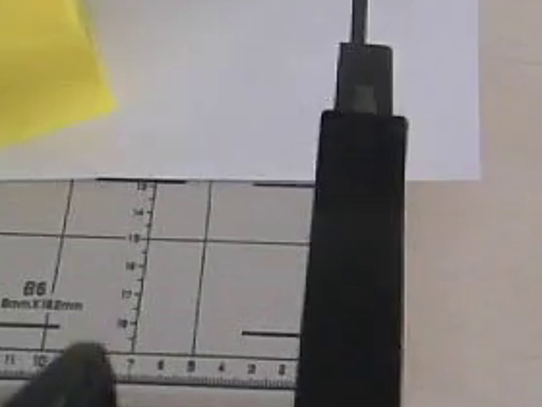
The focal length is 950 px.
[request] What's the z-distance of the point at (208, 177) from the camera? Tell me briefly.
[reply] The estimated depth of the point at (208, 177) from the camera is 349 millimeters.
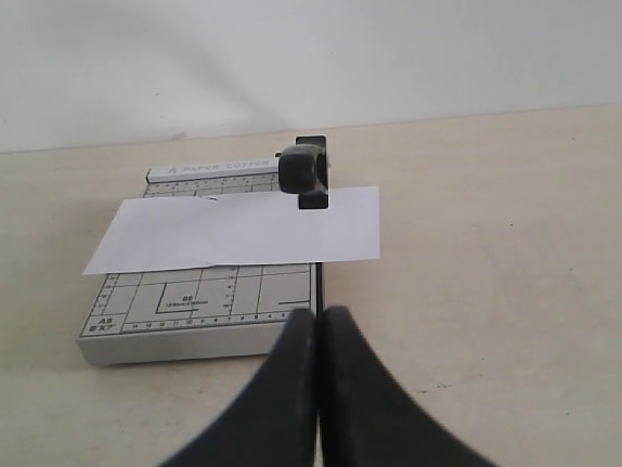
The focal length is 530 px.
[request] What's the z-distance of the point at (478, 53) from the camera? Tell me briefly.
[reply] The estimated depth of the point at (478, 53) from the camera is 618 millimeters.
